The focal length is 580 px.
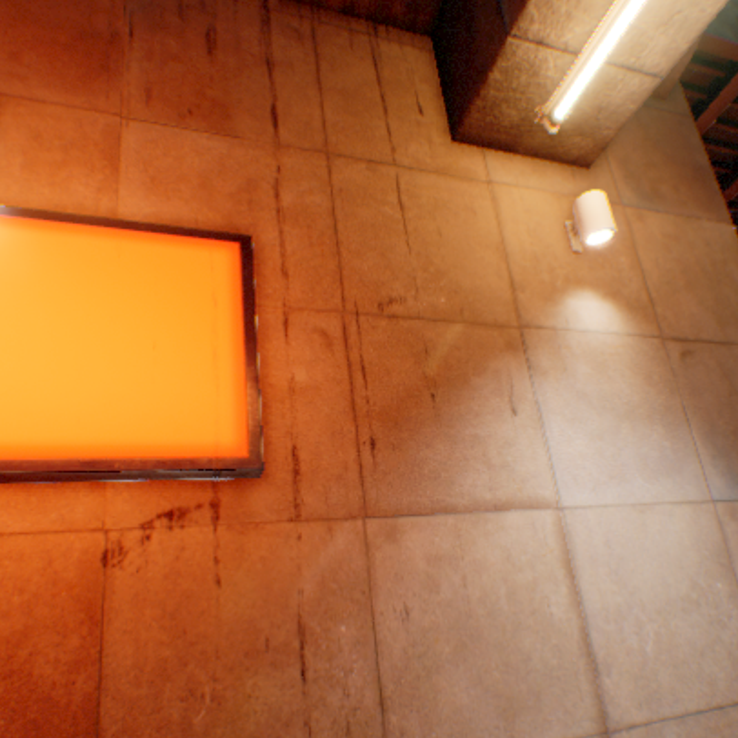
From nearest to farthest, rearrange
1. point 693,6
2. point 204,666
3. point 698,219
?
point 204,666 < point 693,6 < point 698,219

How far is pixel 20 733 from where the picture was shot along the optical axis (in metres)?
2.66

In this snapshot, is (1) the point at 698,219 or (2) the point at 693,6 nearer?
(2) the point at 693,6

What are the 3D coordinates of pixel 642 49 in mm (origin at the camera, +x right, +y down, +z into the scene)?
(2183, -2493, 4869)

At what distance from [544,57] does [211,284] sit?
3.20 m

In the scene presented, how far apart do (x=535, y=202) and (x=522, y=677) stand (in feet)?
13.4

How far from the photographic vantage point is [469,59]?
5.26 metres

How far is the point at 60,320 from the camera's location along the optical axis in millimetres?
3475

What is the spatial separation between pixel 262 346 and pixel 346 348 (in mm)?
587

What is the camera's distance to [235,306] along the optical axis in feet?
12.7

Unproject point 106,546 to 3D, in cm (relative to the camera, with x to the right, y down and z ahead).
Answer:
(-143, 98, 315)

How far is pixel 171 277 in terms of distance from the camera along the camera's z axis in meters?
3.82

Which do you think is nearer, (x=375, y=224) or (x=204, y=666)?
(x=204, y=666)

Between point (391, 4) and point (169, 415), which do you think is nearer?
point (169, 415)

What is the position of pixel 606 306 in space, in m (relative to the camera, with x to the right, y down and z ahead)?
(2.12, -0.53, 5.21)

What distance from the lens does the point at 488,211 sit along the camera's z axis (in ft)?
17.3

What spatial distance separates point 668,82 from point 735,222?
673 cm

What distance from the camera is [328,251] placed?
4.53 metres

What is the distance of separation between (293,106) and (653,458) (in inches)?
162

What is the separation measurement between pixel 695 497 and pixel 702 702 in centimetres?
155

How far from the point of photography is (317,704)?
10.1 feet

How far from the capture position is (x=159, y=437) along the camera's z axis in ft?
10.9

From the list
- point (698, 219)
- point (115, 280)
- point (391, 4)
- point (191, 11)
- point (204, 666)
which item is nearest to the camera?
point (204, 666)
